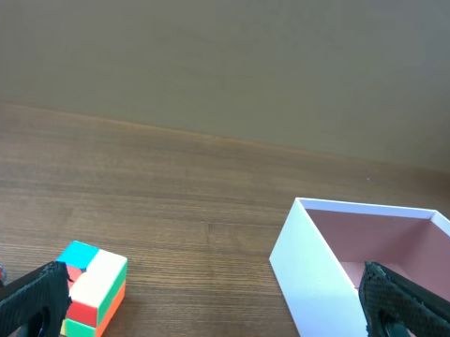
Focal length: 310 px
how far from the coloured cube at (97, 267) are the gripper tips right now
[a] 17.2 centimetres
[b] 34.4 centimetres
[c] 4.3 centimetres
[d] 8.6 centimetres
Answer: [a] 17.2 centimetres
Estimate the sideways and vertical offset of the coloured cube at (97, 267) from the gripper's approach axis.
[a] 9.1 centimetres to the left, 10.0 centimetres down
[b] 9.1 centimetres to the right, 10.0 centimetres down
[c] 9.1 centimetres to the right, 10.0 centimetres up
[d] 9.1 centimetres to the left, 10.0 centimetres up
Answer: [a] 9.1 centimetres to the left, 10.0 centimetres down
